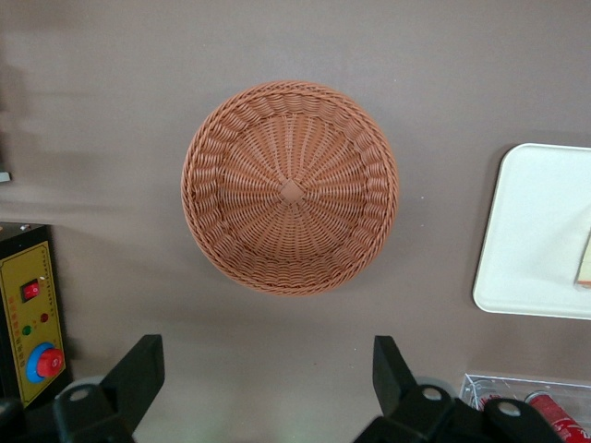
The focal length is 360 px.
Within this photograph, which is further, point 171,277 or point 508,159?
point 171,277

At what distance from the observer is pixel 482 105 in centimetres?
49.7

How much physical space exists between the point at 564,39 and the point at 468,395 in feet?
1.817

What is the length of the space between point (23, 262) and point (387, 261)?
0.530m

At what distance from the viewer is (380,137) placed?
0.458 m

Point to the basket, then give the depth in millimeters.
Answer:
[291, 189], 520 millimeters

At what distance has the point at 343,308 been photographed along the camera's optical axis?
58.3cm

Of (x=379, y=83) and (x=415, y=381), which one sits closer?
(x=415, y=381)

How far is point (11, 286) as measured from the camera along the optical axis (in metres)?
0.482

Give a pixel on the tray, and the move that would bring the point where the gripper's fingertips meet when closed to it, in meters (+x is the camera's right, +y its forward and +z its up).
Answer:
[535,231], offset (0.370, 0.374, 0.045)

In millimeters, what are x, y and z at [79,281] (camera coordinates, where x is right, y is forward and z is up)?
(-356, 581, -91)

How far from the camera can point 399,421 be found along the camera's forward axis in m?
0.089

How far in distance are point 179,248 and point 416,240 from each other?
36.8cm

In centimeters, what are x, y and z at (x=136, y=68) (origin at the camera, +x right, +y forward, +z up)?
(-22.5, 49.6, 22.0)

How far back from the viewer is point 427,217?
1.771ft

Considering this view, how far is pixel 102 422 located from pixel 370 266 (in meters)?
0.503

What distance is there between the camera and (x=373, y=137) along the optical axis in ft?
1.517

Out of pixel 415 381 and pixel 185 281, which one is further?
pixel 185 281

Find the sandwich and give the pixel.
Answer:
(585, 262)

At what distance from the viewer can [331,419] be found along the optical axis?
2.102ft
